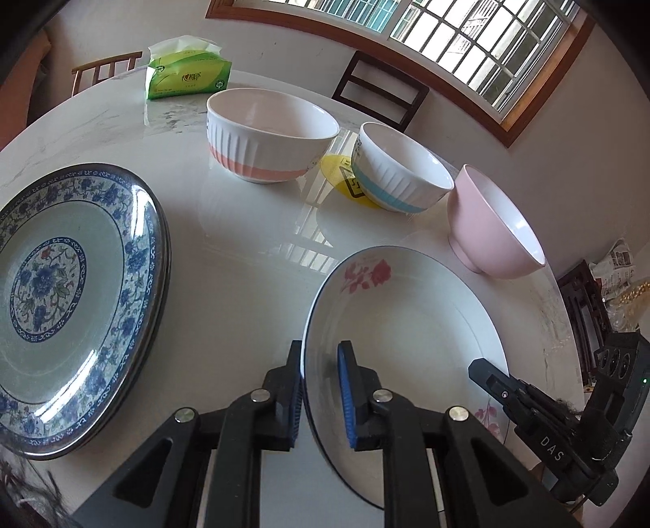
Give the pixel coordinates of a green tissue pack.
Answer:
(187, 73)

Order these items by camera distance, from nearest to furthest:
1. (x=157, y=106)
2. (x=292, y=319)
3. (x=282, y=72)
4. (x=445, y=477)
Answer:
(x=445, y=477), (x=292, y=319), (x=157, y=106), (x=282, y=72)

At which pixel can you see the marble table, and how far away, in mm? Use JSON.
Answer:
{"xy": [244, 228], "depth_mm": 167}

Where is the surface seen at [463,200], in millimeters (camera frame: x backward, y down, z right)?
(-204, -77, 138)

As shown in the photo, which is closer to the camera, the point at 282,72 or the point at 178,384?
the point at 178,384

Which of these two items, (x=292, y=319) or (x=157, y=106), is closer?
(x=292, y=319)

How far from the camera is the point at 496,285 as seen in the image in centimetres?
27.0

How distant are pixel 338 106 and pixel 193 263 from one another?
18.02 inches

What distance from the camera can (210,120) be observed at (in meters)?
0.138

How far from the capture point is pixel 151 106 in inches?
8.53

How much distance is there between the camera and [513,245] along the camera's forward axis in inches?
6.77

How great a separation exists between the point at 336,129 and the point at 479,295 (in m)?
0.224

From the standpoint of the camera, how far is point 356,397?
77 millimetres

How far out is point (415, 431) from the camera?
5.8 cm

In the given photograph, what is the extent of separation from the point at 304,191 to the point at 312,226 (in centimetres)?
4.4

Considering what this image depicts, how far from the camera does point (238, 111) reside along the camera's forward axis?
0.593 ft

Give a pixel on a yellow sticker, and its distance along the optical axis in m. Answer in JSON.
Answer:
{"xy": [345, 179], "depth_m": 0.251}

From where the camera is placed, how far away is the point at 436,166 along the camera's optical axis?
241 millimetres

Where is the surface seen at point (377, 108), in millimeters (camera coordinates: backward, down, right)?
(-838, -717, 237)

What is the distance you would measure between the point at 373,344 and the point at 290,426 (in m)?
0.088
